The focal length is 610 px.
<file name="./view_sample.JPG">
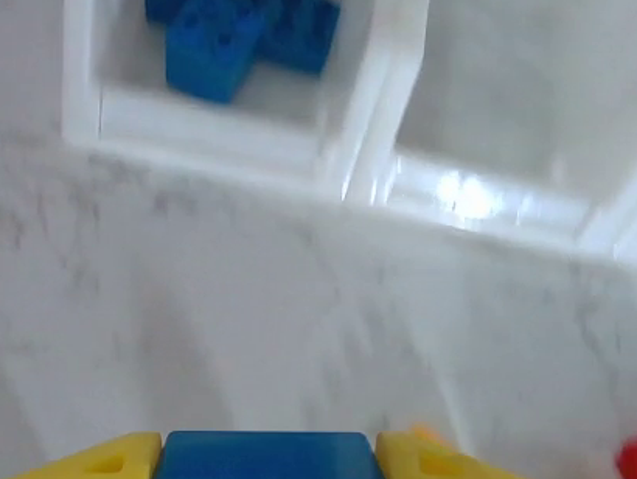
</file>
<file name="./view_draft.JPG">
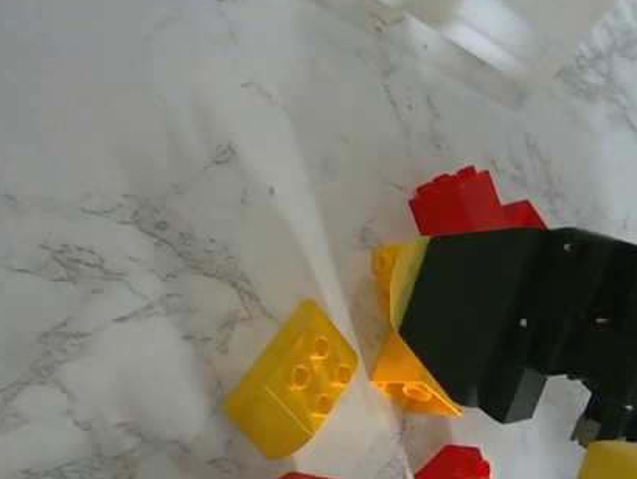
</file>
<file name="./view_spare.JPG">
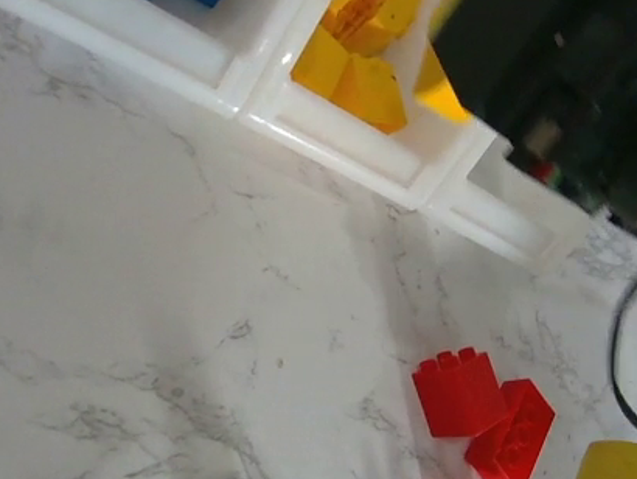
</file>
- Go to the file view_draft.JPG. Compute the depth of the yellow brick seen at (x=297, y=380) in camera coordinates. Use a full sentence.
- The distance from the camera to the yellow brick seen at (x=297, y=380) is 9 inches.
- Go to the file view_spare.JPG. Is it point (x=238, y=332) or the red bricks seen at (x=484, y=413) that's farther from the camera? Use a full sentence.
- From the camera's viewpoint, the farther of point (x=238, y=332) and the red bricks seen at (x=484, y=413) is the red bricks seen at (x=484, y=413).
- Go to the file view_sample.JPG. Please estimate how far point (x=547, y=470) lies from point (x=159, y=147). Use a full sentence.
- Between point (x=547, y=470) and point (x=159, y=147), the distance is 9 inches.
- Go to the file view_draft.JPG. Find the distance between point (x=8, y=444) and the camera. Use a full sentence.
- The photo places point (x=8, y=444) at a depth of 7 inches.
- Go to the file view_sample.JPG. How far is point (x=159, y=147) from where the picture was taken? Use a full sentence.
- The camera depth at point (x=159, y=147) is 10 inches.
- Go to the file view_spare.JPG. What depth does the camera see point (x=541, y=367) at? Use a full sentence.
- The camera depth at point (x=541, y=367) is 17 inches.
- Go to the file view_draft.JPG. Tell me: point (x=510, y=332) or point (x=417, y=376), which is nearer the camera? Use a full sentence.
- In the depth comparison of point (x=510, y=332) and point (x=417, y=376), the closer one is point (x=510, y=332).
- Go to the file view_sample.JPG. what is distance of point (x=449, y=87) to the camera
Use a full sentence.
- The z-distance from the camera to point (x=449, y=87) is 13 inches.
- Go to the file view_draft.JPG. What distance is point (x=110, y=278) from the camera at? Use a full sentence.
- Seen from the camera, point (x=110, y=278) lies at a depth of 8 inches.
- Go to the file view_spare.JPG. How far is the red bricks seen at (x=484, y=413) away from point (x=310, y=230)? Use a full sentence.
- Going straight from the red bricks seen at (x=484, y=413) to point (x=310, y=230) covers 5 inches.
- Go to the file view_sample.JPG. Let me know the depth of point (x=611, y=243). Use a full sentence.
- Looking through the camera, point (x=611, y=243) is about 11 inches away.
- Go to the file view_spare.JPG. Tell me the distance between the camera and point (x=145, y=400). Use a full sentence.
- The estimated depth of point (x=145, y=400) from the camera is 10 inches.
